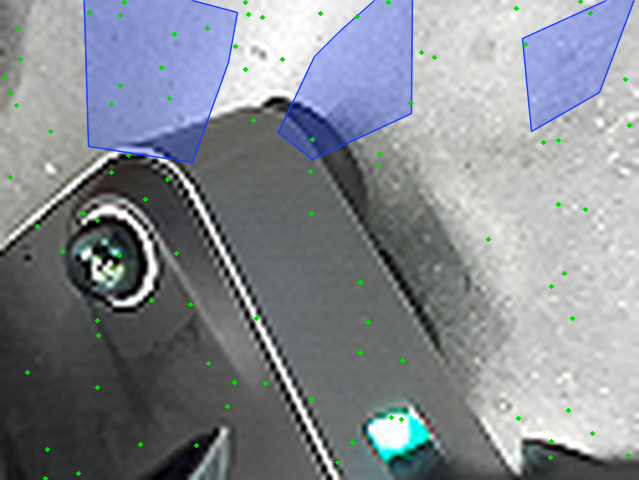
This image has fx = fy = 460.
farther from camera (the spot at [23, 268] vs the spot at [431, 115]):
the spot at [431, 115]
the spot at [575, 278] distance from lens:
411 mm
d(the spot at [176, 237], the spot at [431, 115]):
294 mm
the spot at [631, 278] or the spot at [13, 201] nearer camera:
the spot at [631, 278]
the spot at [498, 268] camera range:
433 mm
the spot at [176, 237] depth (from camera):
219 mm
